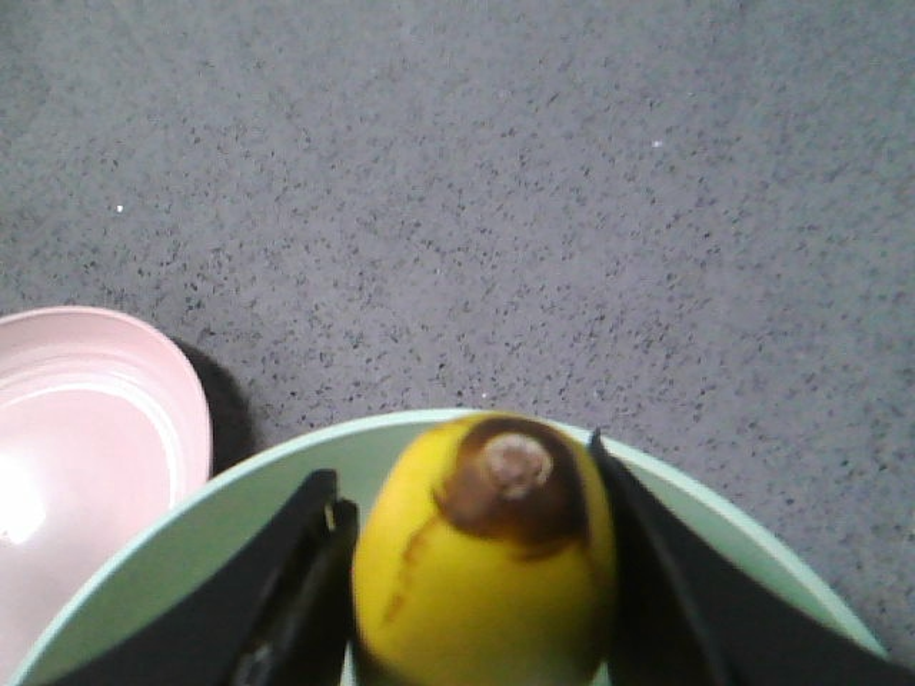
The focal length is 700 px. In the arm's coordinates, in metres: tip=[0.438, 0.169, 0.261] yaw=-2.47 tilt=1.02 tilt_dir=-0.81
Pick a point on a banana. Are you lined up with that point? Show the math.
Banana: at (479, 615)
Going straight down, the gripper lands at: (471, 520)
Gap right in the picture ≈ 0.005 m
Gap up in the picture ≈ -0.023 m
Picture right, in the arm's axes = (cos(yaw), sin(yaw)) = (cos(-2.47), sin(-2.47)) = (-0.783, -0.622)
Picture up, in the arm's axes = (-sin(yaw), cos(yaw)) = (0.622, -0.783)
Move = gap right · picture right + gap up · picture up = 0.005 · (-0.783, -0.622) + (-0.023) · (0.622, -0.783) = (-0.018, 0.015) m
New position = tip + move = (0.438, 0.169) + (-0.018, 0.015) = (0.420, 0.184) m
Length of the move = √((-0.018)² + 0.015²) = 0.023 m
Lined up (within 0.02 m)? 0.023 ≥ 0.02, so no
